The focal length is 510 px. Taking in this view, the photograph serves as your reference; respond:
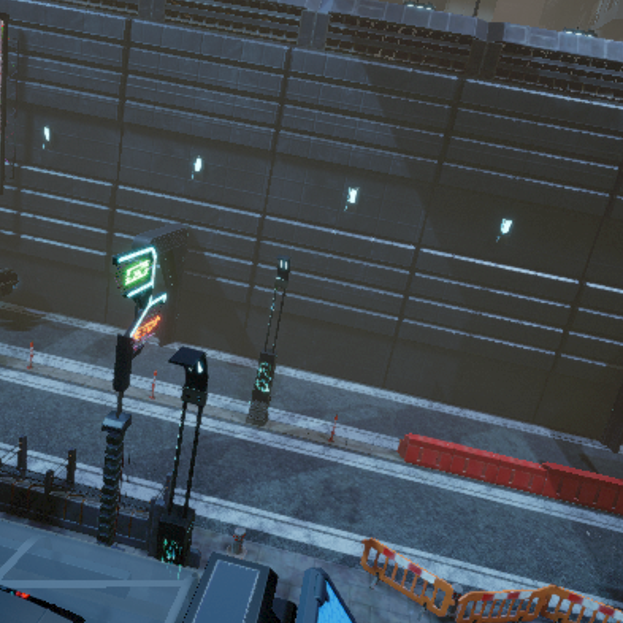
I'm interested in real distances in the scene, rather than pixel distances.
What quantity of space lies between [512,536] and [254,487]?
22.7ft

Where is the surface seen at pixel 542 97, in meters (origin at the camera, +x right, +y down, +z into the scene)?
(7.81, -7.26, 16.93)

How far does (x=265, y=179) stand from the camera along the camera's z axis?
1902 centimetres

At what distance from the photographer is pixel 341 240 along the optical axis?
19118 mm

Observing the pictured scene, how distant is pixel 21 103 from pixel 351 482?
18554mm

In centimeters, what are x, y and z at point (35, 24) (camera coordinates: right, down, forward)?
(-1023, -1068, 1821)

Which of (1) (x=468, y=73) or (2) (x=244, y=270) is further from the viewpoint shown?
(2) (x=244, y=270)

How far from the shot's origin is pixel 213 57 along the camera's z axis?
1782 cm

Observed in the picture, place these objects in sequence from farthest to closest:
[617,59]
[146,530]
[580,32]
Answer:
[580,32] → [617,59] → [146,530]

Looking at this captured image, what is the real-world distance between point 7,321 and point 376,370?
1484 cm

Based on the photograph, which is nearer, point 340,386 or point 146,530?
point 146,530

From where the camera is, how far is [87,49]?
717 inches

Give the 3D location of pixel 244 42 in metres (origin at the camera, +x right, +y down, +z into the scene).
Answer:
(-2.36, -9.57, 17.51)

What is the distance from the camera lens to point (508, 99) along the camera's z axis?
17.1 m

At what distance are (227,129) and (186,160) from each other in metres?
2.08

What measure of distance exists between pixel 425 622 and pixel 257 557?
3684 millimetres

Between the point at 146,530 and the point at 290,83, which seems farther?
the point at 290,83

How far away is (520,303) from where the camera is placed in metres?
19.0

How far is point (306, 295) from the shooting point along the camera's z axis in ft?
66.0

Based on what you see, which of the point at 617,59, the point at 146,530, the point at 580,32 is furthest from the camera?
the point at 580,32

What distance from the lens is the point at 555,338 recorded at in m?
19.2

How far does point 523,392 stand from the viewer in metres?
20.2

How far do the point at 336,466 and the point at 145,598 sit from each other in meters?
6.61
